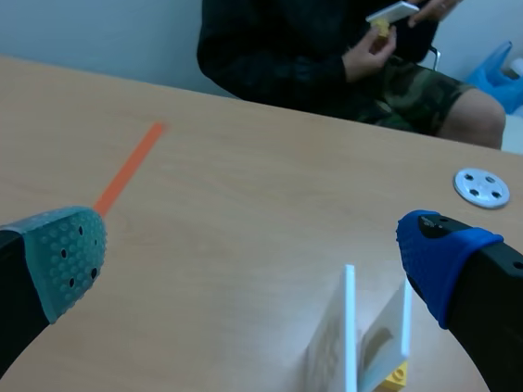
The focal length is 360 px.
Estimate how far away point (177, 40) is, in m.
0.882
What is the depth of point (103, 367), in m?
0.328
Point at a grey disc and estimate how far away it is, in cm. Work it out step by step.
Pixel: (481, 187)
Edges: (453, 179), (509, 197)
Span in the image = √((509 - 453)² + (197 - 179)²) = 59 px
Actual span ≈ 8.0 cm
Depth = focal length × actual span / span in the image = 360 × 8.0 / 59 = 48.8 cm
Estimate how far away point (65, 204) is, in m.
0.437
